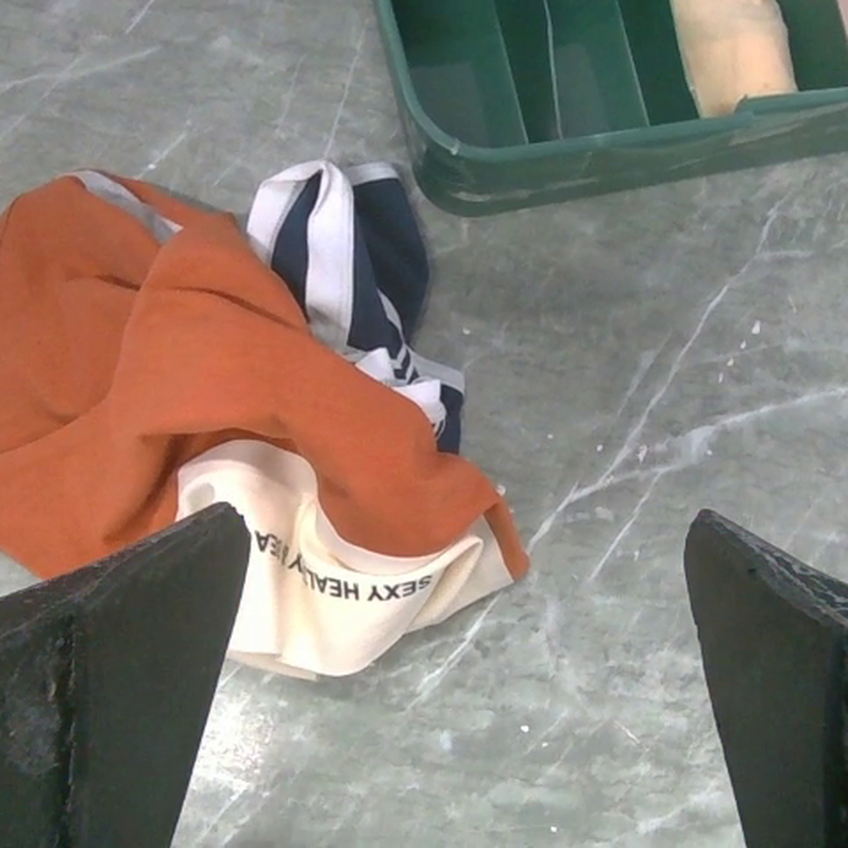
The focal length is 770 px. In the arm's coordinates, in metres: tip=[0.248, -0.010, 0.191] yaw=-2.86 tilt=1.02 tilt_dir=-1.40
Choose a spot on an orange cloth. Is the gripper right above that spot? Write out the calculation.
Orange cloth: at (128, 354)
Spot straight below the gripper: (418, 520)
Error right in the image ≈ -0.101 m
Error up in the image ≈ 0.056 m
Image right, in the arm's axes = (cos(yaw), sin(yaw)) = (cos(-2.86), sin(-2.86)) = (-0.961, -0.278)
Image up, in the arm's axes = (-sin(yaw), cos(yaw)) = (0.278, -0.961)
Move = error right × image right + error up × image up = -0.101 × (-0.961, -0.278) + 0.056 × (0.278, -0.961) = (0.113, -0.026) m
Target = tip + move = (0.248, -0.010) + (0.113, -0.026) = (0.361, -0.036) m
Length of the move = √(0.113² + (-0.026)²) = 0.116 m
Lined up (within 0.02 m)? 0.116 ≥ 0.02, so no
